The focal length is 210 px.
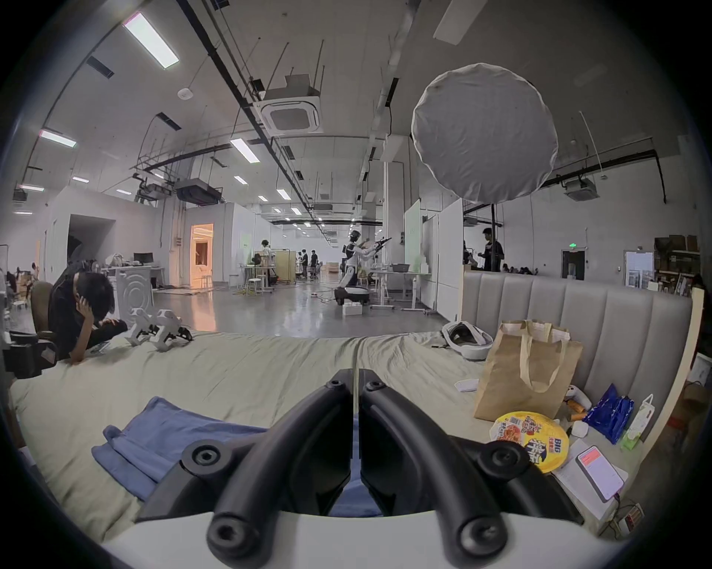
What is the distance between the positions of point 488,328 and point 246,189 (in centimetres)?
828.6

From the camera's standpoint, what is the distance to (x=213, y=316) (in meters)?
3.203

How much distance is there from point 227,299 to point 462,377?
207.75 inches

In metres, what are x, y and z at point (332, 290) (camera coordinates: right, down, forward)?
(-0.644, 0.149, 5.738)

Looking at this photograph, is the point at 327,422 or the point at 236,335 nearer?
the point at 327,422

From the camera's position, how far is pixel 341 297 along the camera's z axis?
13.855 feet

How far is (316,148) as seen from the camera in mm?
5868

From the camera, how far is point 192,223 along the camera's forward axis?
581.9 centimetres

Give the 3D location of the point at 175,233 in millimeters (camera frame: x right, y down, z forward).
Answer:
(-6208, -1786, 5365)

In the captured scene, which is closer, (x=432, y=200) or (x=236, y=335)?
(x=236, y=335)

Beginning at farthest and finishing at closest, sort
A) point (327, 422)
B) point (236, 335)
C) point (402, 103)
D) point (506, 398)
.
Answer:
1. point (402, 103)
2. point (236, 335)
3. point (506, 398)
4. point (327, 422)

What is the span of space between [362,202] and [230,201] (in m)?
4.860

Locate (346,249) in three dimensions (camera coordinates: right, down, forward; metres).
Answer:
(-0.207, -0.740, 4.384)

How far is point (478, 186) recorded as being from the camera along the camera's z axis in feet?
3.358

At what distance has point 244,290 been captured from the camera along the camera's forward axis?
5.431m

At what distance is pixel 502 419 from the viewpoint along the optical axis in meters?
0.325

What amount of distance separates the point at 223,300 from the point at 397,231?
4994 millimetres

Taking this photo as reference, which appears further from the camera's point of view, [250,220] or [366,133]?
[250,220]

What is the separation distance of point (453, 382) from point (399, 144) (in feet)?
15.487

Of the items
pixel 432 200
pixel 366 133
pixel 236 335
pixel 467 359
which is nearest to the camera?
pixel 467 359

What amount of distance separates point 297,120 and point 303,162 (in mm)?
4069

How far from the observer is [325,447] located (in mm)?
67

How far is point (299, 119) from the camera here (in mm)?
2702
